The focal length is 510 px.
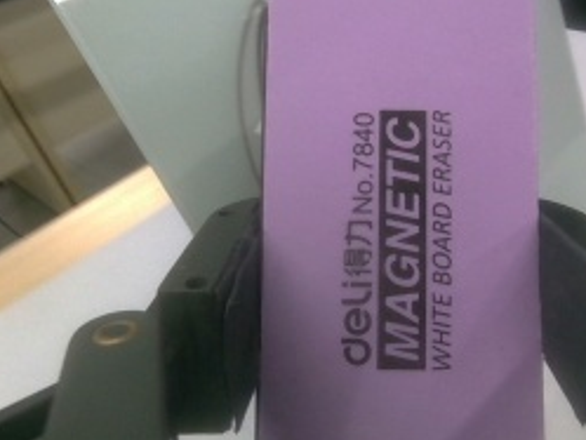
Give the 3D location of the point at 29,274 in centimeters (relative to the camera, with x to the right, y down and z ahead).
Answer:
(-20.6, 4.2, 42.4)

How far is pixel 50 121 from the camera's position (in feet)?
4.552

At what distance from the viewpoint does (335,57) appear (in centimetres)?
8.2

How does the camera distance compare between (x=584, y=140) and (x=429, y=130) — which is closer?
(x=429, y=130)

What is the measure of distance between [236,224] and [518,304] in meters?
0.049

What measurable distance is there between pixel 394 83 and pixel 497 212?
0.027 meters

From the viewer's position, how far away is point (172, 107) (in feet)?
0.473

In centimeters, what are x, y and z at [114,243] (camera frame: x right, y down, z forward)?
(-13.2, 1.7, 39.6)

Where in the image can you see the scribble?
(252,76)

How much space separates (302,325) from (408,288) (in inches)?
0.71

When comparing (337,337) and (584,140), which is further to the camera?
(584,140)

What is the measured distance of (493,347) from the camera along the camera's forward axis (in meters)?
0.082

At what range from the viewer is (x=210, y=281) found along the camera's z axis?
0.072 meters

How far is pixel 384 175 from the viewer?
0.269ft

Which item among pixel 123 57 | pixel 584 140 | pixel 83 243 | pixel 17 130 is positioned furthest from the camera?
pixel 17 130

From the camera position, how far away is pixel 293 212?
8.4 centimetres

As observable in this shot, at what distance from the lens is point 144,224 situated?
407mm
